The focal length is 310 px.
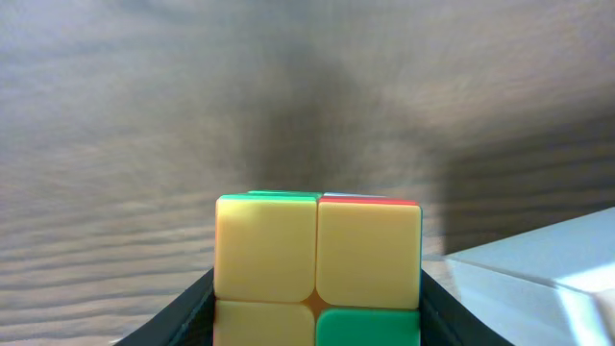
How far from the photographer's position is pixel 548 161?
0.196 m

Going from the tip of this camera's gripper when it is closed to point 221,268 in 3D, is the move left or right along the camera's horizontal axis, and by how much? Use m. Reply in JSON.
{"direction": "left", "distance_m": 0.021}

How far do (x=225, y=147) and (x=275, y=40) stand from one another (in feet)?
0.280

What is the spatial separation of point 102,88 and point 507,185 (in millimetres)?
288

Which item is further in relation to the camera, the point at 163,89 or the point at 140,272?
the point at 163,89

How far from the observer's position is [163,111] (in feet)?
0.724

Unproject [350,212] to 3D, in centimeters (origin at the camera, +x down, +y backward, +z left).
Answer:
(0.9, -7.6, -1.0)

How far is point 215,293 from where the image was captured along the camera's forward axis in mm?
80

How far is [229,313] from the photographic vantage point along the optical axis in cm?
7.7

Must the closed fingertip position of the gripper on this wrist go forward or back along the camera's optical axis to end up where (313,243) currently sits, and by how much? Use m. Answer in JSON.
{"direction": "back", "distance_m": 0.020}

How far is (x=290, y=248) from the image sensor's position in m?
0.076

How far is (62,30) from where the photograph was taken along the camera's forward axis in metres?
0.239

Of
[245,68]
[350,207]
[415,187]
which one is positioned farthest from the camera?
[245,68]

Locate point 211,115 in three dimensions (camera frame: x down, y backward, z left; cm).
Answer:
(-4.1, -21.8, 6.8)

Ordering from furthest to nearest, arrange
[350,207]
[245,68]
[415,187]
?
[245,68] → [415,187] → [350,207]

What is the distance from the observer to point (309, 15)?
226mm

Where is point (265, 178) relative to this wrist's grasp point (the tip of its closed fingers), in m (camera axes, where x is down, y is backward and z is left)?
(-0.031, -0.112, 0.028)

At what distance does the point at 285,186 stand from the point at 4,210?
19.9 cm

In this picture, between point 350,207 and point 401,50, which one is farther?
point 401,50

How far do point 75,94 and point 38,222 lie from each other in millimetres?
94

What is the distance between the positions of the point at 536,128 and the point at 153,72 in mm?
267

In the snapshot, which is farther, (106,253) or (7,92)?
(7,92)

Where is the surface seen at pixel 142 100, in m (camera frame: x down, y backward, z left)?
(-0.053, -0.224, 0.120)

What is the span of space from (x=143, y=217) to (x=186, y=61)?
11.5 centimetres

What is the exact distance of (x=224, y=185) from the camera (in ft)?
0.683

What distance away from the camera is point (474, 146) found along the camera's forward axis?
0.201 m

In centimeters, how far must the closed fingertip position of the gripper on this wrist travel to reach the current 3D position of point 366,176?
11.8
